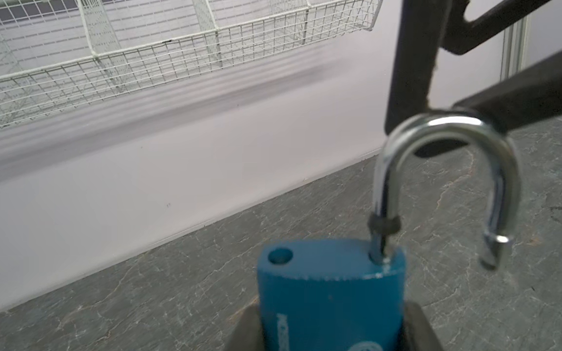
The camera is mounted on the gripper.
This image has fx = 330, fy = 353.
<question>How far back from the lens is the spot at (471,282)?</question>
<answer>15.1 inches.</answer>
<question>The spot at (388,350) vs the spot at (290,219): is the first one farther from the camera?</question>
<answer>No.</answer>
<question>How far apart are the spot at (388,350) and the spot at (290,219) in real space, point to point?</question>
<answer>18.6 inches.</answer>
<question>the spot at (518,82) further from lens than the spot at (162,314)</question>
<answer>No.</answer>
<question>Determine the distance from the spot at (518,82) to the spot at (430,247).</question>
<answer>16.6 inches.</answer>
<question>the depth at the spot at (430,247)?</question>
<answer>17.2 inches.</answer>
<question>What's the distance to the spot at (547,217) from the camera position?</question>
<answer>16.6 inches.</answer>
